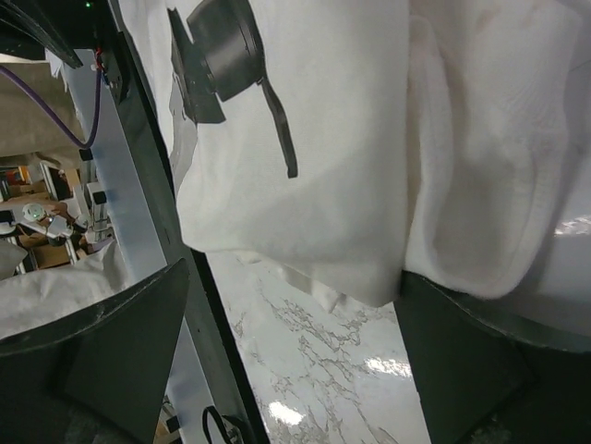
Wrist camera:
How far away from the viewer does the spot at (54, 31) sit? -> About 0.209 meters.
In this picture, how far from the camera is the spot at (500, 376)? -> About 0.073 meters.
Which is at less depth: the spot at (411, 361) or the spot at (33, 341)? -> The spot at (33, 341).
